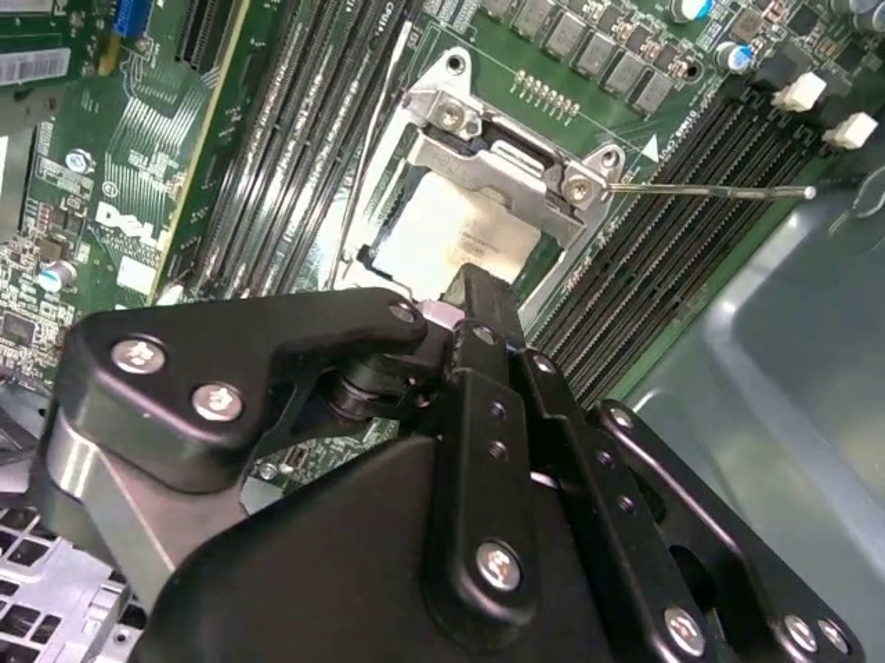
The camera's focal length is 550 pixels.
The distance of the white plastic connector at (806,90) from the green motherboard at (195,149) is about 165mm.
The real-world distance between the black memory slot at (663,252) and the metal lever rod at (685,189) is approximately 22mm.
